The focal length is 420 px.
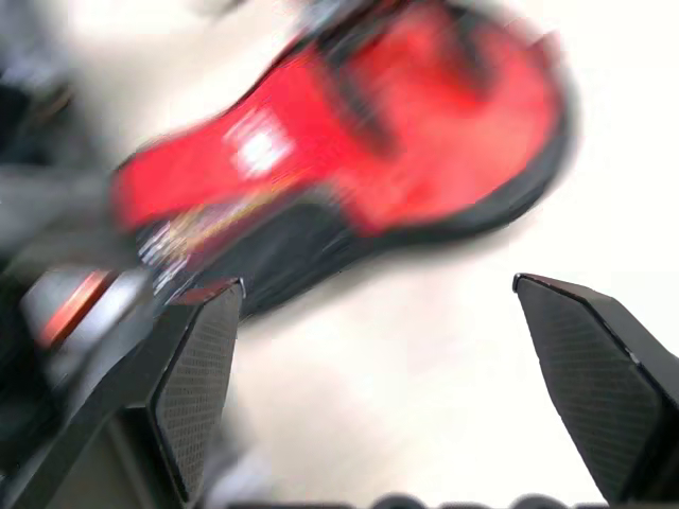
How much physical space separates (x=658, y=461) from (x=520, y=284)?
5.1 cm

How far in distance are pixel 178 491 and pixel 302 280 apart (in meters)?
0.141

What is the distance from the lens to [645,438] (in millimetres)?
62

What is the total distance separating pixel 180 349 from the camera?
6.8 centimetres

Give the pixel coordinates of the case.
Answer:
(423, 159)

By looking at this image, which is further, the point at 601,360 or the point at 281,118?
the point at 281,118

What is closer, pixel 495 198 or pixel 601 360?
pixel 601 360

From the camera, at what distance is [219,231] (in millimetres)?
218

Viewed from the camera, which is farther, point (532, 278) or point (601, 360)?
point (532, 278)

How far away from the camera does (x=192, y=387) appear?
71 mm

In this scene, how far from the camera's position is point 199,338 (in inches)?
2.97

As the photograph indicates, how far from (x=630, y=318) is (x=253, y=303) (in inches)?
6.46

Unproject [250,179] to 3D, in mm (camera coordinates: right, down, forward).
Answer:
(-44, -40, 224)

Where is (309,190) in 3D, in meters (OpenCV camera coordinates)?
(-0.013, -0.033, 0.219)

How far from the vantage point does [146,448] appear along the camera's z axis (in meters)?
0.061

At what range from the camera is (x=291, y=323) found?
22.4 cm

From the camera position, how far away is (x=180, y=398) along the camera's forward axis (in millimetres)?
66

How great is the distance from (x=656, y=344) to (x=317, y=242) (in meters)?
0.156
